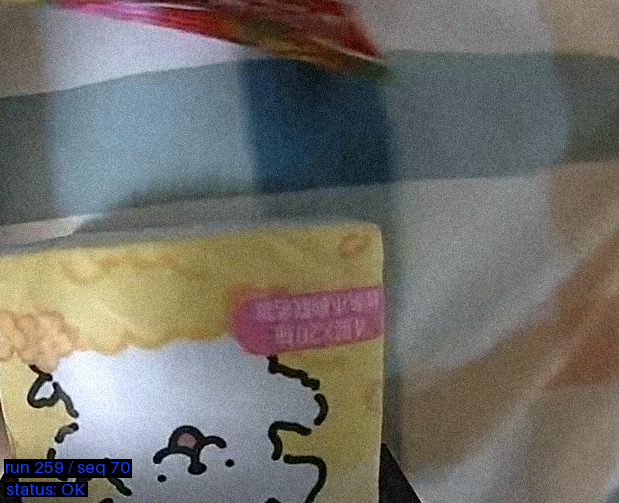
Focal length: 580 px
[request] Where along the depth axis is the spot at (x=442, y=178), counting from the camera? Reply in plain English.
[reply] Depth: 139 mm.
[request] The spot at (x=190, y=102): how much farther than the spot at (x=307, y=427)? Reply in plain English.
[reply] The spot at (x=190, y=102) sits 42 mm further back.
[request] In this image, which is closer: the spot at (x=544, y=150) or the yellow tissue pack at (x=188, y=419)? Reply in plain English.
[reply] The yellow tissue pack at (x=188, y=419).
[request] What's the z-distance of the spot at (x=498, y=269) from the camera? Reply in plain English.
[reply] 142 mm.
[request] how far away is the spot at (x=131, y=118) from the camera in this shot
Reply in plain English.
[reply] Around 129 mm.
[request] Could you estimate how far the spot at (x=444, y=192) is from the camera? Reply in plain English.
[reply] That's 139 mm.
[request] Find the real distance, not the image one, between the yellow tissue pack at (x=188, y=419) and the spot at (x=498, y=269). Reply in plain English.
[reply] Around 91 mm.
